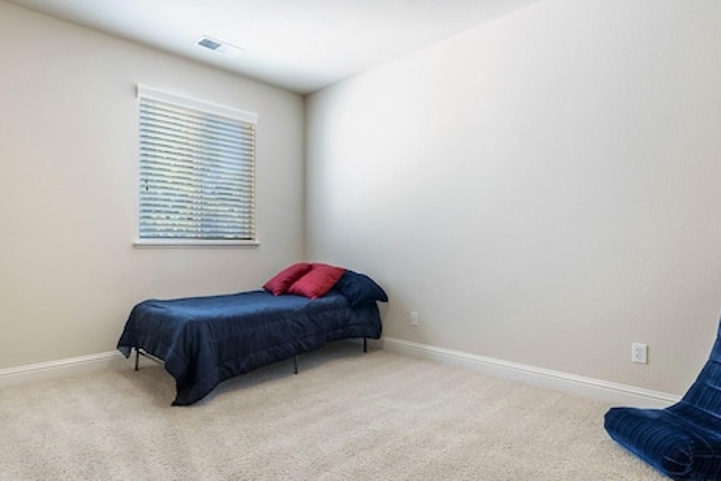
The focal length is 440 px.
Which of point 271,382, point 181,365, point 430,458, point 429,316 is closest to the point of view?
point 430,458

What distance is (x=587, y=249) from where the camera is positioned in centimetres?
303

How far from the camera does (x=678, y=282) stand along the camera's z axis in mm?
2710

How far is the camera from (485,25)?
349 cm

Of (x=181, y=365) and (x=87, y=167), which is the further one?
(x=87, y=167)

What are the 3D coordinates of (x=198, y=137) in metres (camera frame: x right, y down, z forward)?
(-1.50, -0.94, 3.94)

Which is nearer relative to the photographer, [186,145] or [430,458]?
[430,458]

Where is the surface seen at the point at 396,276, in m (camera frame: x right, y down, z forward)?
(0.30, 0.33, 4.06)

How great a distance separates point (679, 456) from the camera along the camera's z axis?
194 centimetres

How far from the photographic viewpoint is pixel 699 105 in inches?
105

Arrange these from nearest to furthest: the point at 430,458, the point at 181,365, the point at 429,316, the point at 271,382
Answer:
the point at 430,458, the point at 181,365, the point at 271,382, the point at 429,316

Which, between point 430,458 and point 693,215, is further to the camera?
point 693,215

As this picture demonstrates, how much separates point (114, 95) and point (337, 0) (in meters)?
1.87

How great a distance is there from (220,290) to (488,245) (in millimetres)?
2425

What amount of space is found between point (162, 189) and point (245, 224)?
91 cm

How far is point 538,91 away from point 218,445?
3.05 meters

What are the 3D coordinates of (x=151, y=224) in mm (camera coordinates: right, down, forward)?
(-1797, -133, 3611)

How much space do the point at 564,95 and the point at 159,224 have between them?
10.7 ft

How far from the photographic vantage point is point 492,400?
2.91 meters

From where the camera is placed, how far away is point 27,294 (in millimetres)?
2881

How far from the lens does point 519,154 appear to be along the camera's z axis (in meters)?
3.33

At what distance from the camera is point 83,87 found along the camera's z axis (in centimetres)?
317

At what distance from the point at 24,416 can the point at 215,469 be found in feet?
4.47
